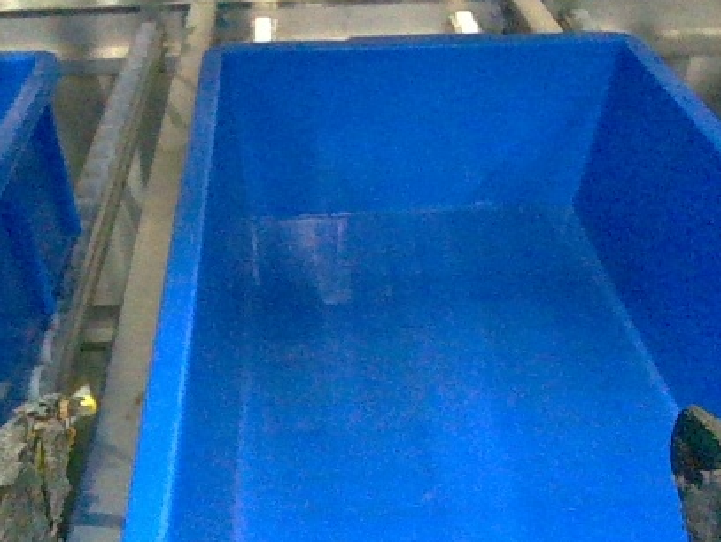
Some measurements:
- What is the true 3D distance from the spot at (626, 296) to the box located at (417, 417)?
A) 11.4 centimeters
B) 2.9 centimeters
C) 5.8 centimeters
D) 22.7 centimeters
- D)
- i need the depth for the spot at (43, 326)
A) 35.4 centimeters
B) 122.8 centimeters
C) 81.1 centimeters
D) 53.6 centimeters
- D)
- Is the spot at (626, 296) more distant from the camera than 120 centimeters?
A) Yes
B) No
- B)
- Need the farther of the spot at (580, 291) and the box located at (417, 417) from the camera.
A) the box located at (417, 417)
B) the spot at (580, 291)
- B)
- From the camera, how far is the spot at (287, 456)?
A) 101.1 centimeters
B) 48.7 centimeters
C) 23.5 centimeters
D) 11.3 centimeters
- B)
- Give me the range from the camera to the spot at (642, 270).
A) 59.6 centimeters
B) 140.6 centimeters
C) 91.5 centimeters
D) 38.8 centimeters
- A)
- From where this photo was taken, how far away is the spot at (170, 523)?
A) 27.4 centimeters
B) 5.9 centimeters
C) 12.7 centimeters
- A)
